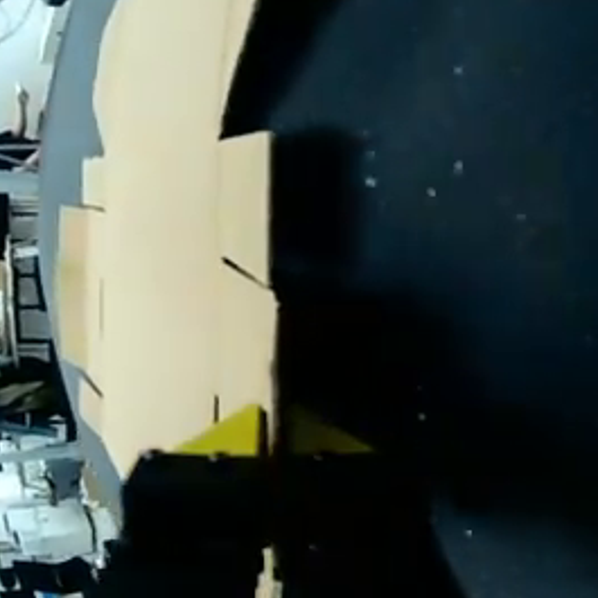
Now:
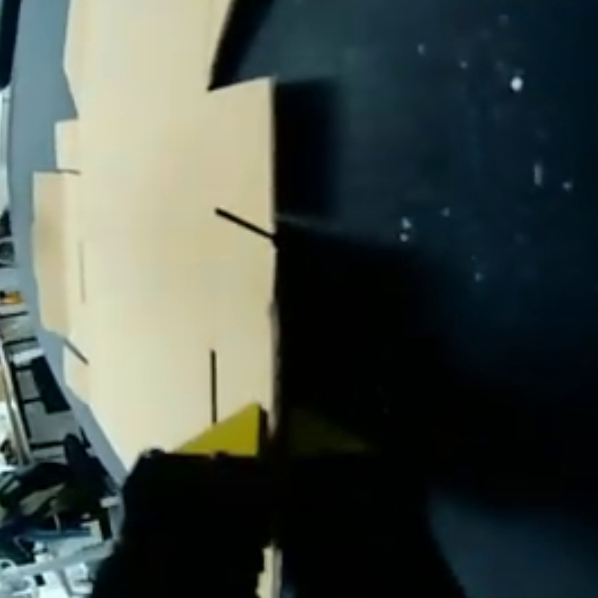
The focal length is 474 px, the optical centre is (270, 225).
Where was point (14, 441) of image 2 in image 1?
[3, 331]
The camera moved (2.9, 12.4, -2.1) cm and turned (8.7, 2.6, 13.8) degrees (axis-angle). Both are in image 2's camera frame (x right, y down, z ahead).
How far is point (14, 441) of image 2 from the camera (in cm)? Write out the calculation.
Same point in image 1: (3, 331)
Lens distortion: too large to triangulate
Depth ≈ 249.9 cm
